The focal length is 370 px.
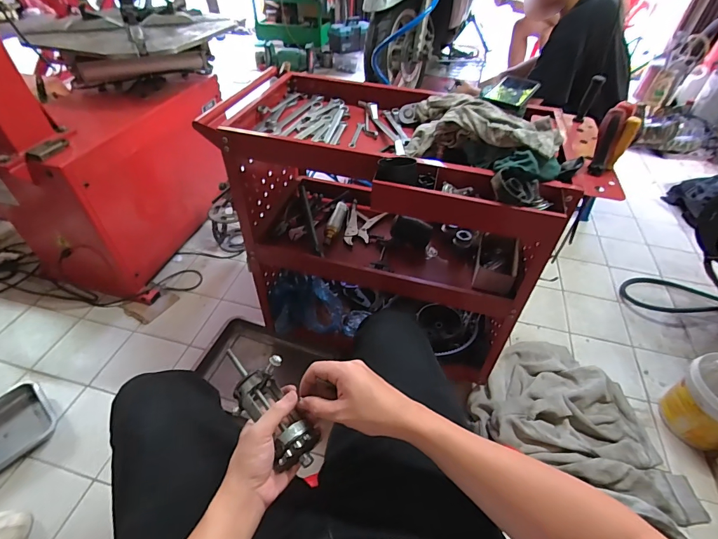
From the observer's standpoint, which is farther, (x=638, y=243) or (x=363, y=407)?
(x=638, y=243)

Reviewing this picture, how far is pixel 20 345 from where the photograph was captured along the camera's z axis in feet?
3.725

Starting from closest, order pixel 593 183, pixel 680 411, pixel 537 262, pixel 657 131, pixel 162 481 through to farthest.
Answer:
pixel 162 481
pixel 593 183
pixel 537 262
pixel 680 411
pixel 657 131

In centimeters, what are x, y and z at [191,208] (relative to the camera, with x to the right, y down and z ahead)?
(-67.6, -24.5, 150.9)

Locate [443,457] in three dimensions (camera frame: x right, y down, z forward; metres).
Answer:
(0.085, 0.189, 0.377)

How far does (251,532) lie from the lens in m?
0.374

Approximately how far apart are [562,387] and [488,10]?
187.9cm

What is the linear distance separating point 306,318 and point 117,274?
0.660 meters

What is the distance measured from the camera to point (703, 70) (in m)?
1.796

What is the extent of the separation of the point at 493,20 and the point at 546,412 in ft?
6.396

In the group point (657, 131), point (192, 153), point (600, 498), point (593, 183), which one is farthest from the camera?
point (657, 131)

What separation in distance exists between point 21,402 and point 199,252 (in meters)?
0.680

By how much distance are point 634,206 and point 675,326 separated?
0.850 metres

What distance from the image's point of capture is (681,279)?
1318 mm

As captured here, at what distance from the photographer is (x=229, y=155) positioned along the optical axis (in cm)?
74.4

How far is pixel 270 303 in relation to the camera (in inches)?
42.10

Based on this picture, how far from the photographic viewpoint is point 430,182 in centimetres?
63.8

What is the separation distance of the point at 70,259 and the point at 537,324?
1517 mm

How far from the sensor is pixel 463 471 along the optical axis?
368mm

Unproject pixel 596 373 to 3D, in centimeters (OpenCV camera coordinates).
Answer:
(65.0, 28.5, 102.4)

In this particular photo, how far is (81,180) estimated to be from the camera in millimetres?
968

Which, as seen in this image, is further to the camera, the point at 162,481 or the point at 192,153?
the point at 192,153

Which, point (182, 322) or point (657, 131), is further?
point (657, 131)
